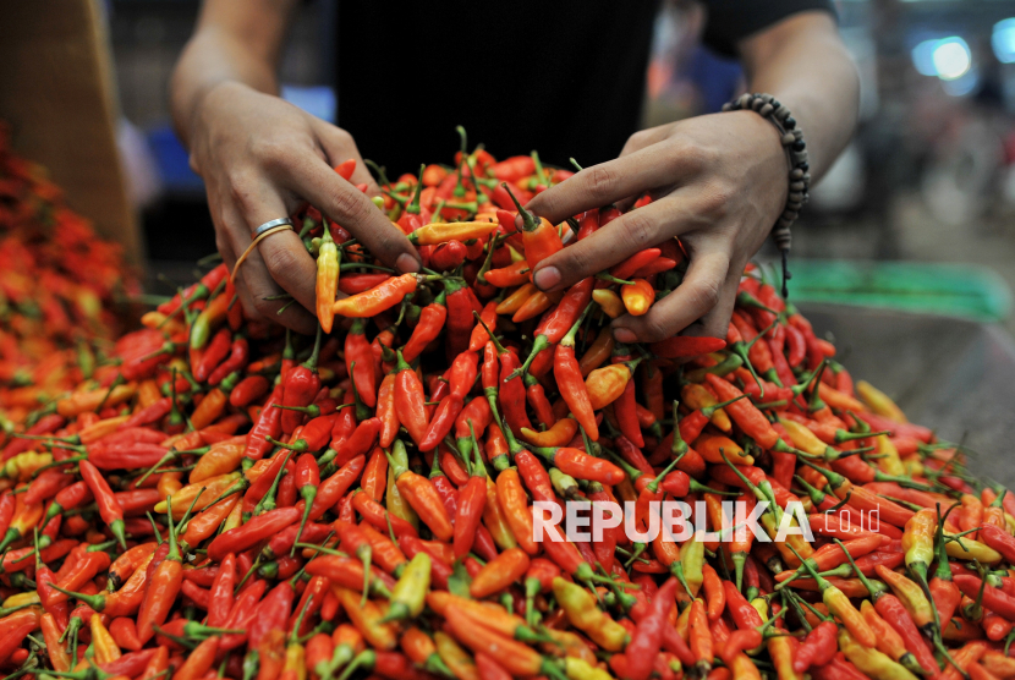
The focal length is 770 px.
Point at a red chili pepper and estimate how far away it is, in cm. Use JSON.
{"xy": [574, 383], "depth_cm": 27.7}
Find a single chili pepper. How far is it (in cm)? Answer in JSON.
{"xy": [160, 587], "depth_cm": 26.5}
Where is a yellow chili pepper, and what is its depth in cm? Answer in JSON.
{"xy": [327, 279], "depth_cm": 28.0}
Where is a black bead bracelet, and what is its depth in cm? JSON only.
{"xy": [794, 162], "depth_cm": 31.6}
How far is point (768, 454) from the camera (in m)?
0.317
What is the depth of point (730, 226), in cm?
28.2
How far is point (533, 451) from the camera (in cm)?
28.6
